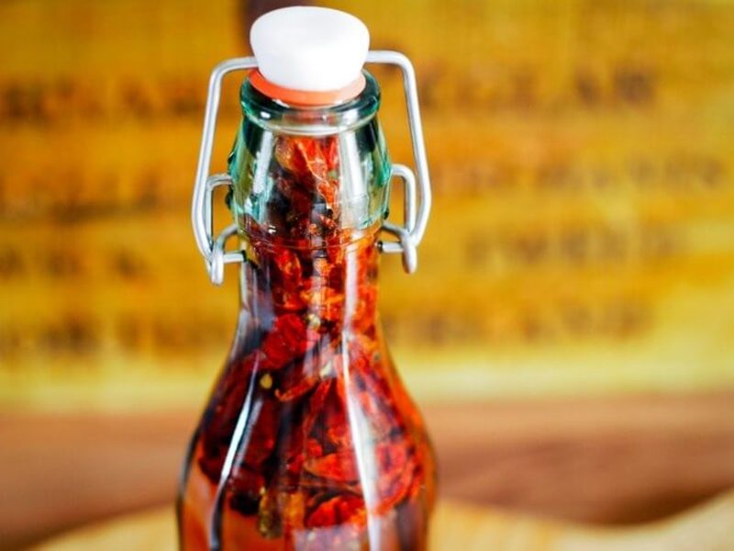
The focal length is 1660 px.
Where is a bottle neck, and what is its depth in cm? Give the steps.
Position in the image: (310, 286)
Edges: (240, 286), (376, 286)
Span in the image = 376 - 240 = 136 px
Physical span ≈ 3.2 cm
Distance from the camera = focal length · physical span / span in the image = 1660 · 3.2 / 136 = 39.1 cm
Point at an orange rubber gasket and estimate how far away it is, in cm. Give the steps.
Position in the image: (305, 95)
Edges: (252, 85), (358, 95)
Span in the image = √((358 - 252)² + (95 - 85)²) = 106 px
Physical span ≈ 2.3 cm
Distance from the camera = focal length · physical span / span in the image = 1660 · 2.3 / 106 = 36.0 cm
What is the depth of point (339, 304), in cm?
39.1
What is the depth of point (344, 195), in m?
0.368
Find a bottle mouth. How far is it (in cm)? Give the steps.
Position in the image: (309, 108)
Edges: (241, 105), (377, 106)
Span in the image = √((377 - 241)² + (106 - 105)²) = 136 px
Physical span ≈ 2.9 cm
Distance from the camera = focal length · physical span / span in the image = 1660 · 2.9 / 136 = 35.4 cm
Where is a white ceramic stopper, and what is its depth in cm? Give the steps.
Position in the image: (309, 48)
Edges: (250, 43), (366, 51)
Span in the image = √((366 - 250)² + (51 - 43)²) = 116 px
Physical span ≈ 2.5 cm
Distance from the camera = focal length · physical span / span in the image = 1660 · 2.5 / 116 = 35.8 cm
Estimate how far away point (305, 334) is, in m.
0.394
